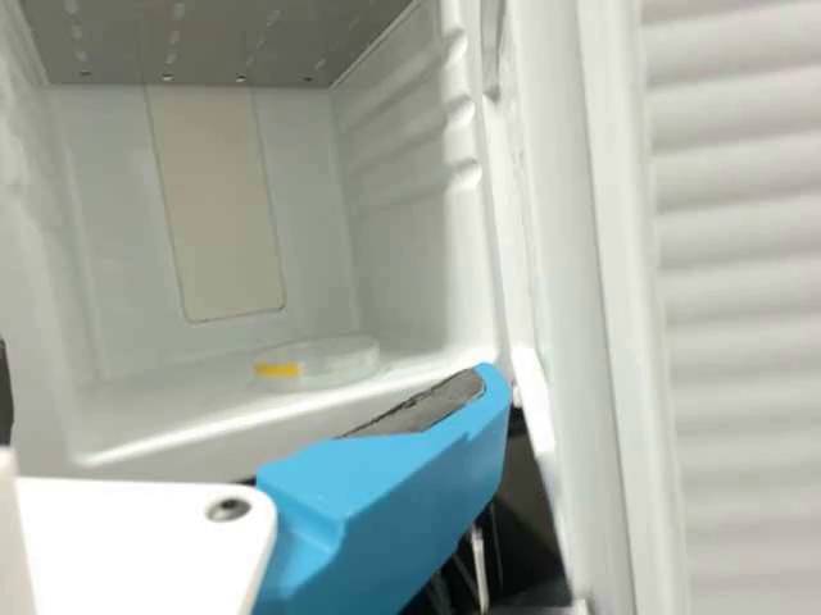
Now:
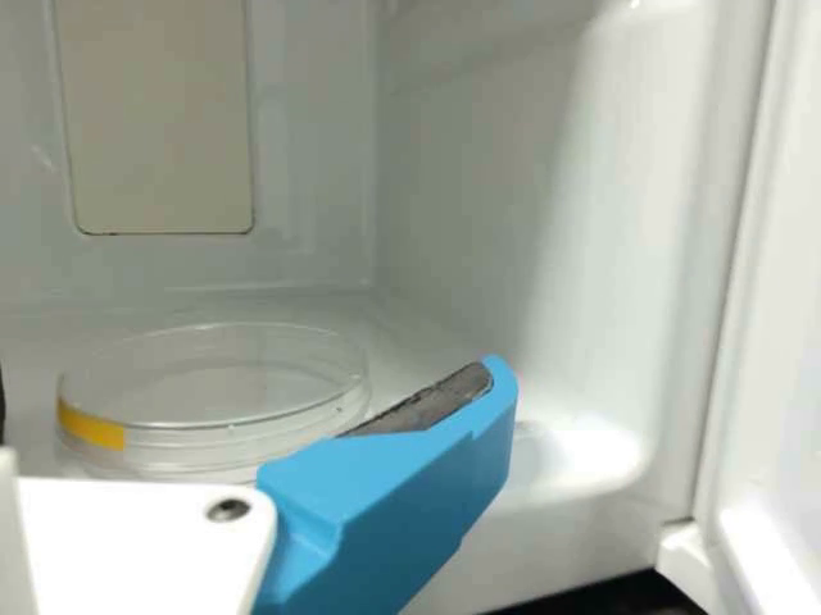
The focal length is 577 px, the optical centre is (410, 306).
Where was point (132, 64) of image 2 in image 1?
[213, 223]
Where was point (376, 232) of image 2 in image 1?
[359, 297]
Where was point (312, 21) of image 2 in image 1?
[308, 187]
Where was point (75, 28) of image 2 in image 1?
[181, 209]
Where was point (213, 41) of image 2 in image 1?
[256, 205]
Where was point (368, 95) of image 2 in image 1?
[344, 221]
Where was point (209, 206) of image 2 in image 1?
[261, 296]
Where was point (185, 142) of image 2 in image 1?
[244, 261]
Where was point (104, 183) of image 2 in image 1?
[200, 291]
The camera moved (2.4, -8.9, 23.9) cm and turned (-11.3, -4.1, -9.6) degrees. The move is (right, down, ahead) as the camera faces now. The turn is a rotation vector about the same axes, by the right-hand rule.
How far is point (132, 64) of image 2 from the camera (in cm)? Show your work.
In image 1: (213, 223)
Lens distortion: small
Without the rotation = (213, 223) rotated by (11.3, 4.1, 9.6) degrees = (275, 75)
Disparity in x = 275 − 132 = 143 px
Pixels from centre = 275 − 410 = -135 px
Depth = (focal length × move right − pixels from centre × move ahead) ÷ disparity = (577 × 2.4 − (-135) × 23.9) ÷ 143 = (1384.8 − (-3226.5)) ÷ 143 = 4611.3 ÷ 143 = 32.2 cm
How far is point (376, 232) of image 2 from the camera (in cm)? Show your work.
In image 1: (359, 297)
Lens distortion: small
Without the rotation = (359, 297) rotated by (11.3, 4.1, 9.6) degrees = (412, 177)
Disparity in y = 177 − 232 = -55 px
Pixels from centre = 177 − 306 = -129 px
Depth = (focal length × move down − pixels from centre × move ahead) ÷ disparity = (577 × (-8.9) − (-129) × 23.9) ÷ (-55) = (-5135.3 − (-3083.1)) ÷ (-55) = -2052.2 ÷ (-55) = 37.3 cm
